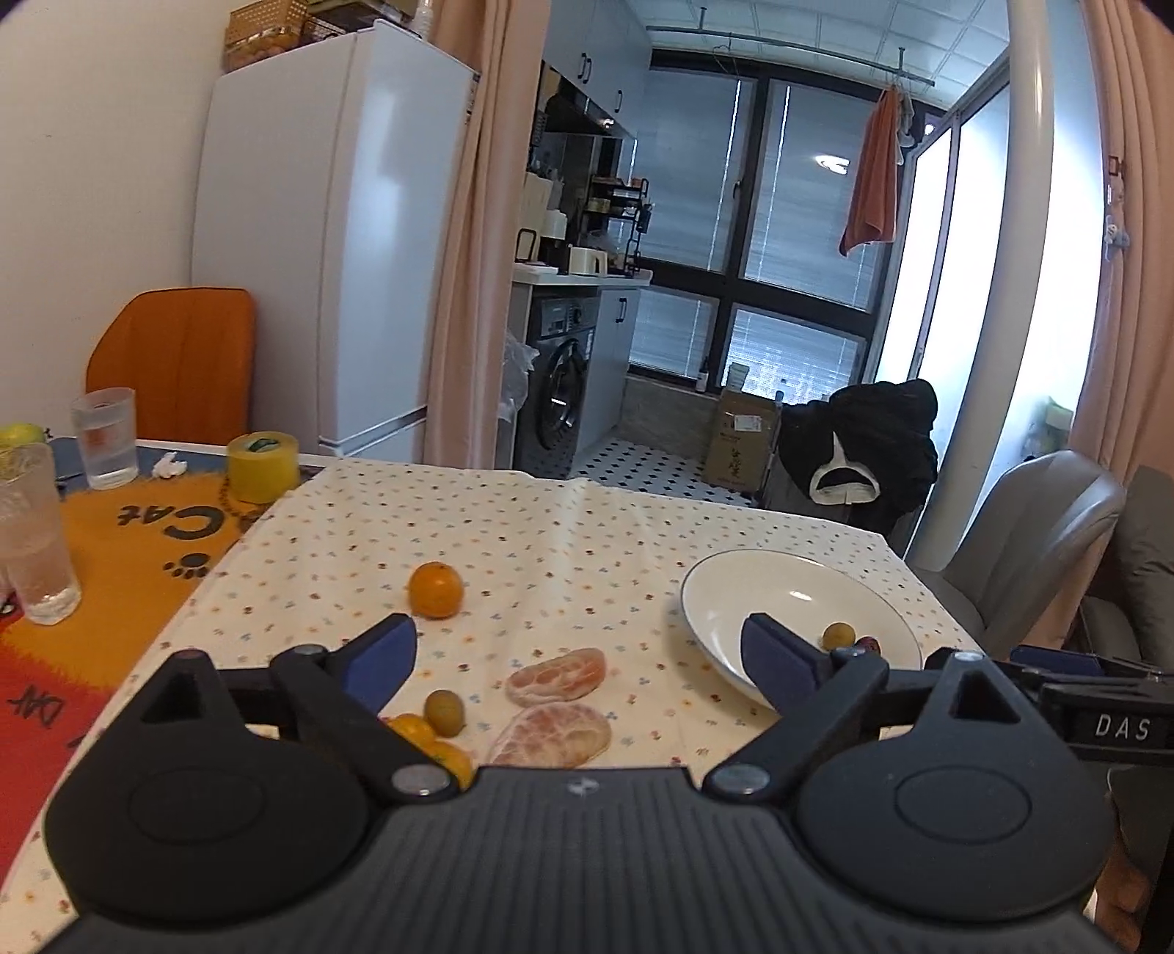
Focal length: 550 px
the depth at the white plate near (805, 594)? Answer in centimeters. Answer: 45.8
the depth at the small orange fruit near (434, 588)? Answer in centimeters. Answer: 37.6
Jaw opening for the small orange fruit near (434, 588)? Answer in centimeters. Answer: 4.0
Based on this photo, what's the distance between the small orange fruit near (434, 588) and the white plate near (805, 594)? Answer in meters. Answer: 0.318
